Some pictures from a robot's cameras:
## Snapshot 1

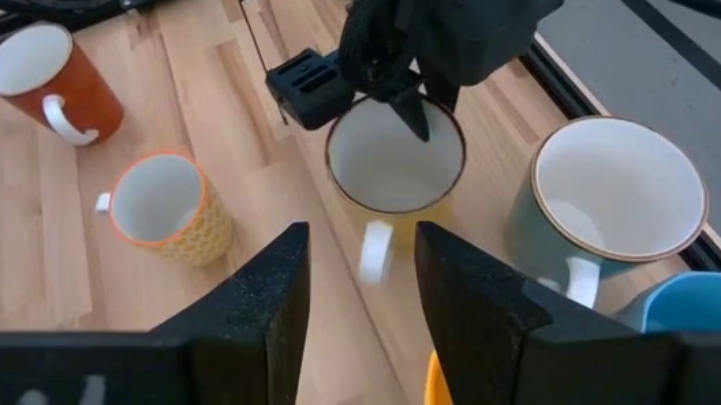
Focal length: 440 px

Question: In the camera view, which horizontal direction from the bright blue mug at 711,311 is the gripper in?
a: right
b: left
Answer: b

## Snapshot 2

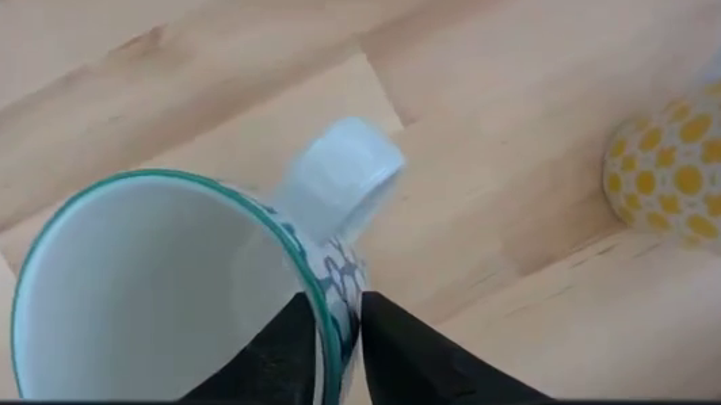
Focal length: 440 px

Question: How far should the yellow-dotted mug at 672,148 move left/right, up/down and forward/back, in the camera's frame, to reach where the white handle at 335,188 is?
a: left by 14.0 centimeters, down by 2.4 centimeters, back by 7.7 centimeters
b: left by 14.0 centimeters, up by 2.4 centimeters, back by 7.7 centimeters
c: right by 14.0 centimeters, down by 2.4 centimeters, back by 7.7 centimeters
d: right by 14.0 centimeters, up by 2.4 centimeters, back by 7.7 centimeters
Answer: a

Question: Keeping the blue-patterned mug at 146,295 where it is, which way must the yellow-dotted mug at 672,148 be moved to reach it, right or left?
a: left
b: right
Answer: a

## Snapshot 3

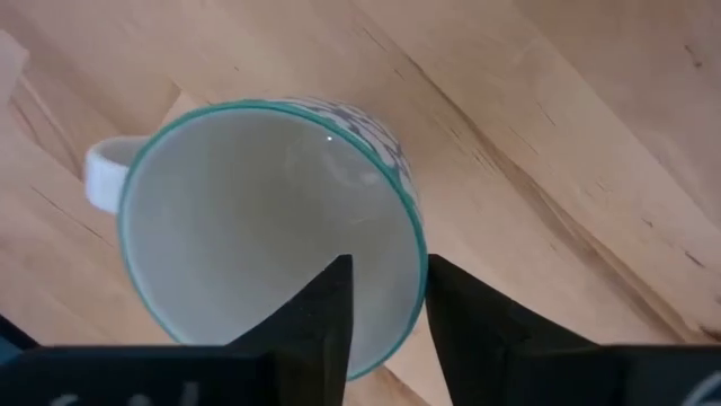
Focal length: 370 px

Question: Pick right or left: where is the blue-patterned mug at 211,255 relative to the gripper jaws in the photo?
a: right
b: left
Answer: b

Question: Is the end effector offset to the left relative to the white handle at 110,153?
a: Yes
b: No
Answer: b

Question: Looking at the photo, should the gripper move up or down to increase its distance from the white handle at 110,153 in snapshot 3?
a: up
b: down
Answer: b

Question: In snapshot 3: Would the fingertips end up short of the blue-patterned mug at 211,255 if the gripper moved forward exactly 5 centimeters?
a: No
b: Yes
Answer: a

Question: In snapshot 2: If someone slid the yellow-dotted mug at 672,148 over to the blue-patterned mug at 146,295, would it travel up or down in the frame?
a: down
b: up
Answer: a

